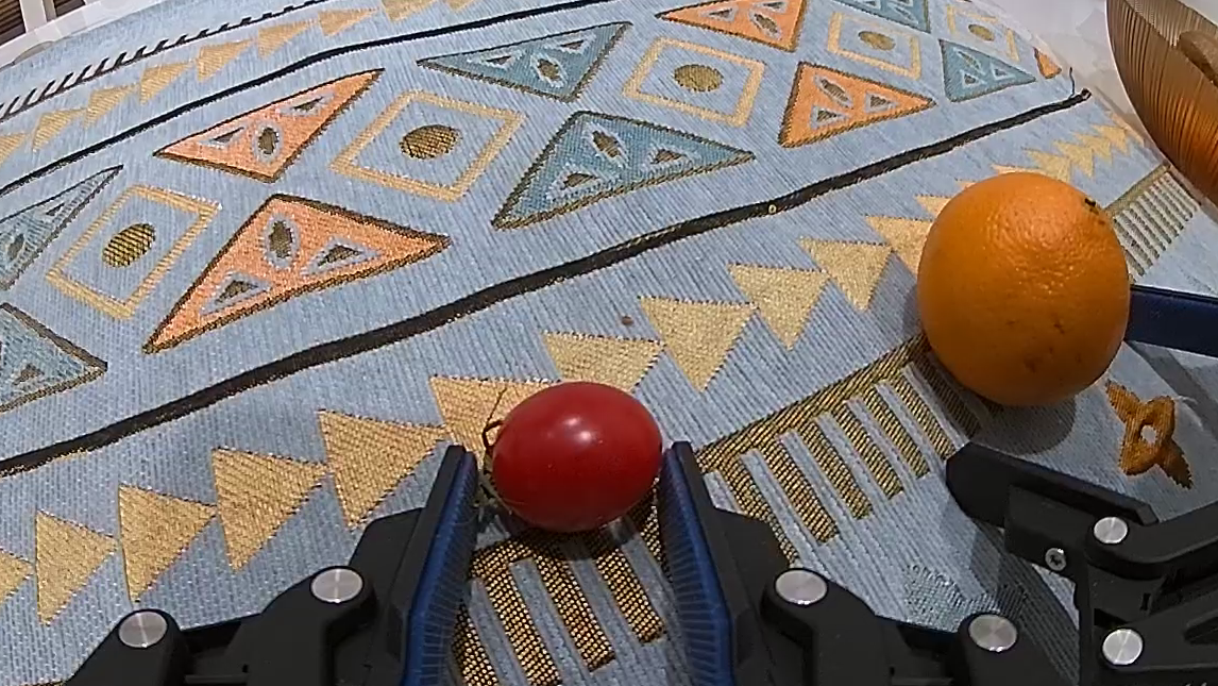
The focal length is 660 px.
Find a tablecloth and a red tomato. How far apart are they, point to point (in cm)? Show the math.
Tablecloth: pixel (351, 218), depth ≈ 17.6 cm
Red tomato: pixel (575, 457), depth ≈ 10.9 cm
Gap in the image plane ≈ 7.9 cm
Depth gap = 17.6 − 10.9 = 6.7 cm
Distance = √(gap in the image plane² + depth gap²) = √(7.9² + 6.7²) = 10.4 cm
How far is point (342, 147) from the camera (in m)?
0.194
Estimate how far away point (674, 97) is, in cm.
21.9
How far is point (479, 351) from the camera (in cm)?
15.1
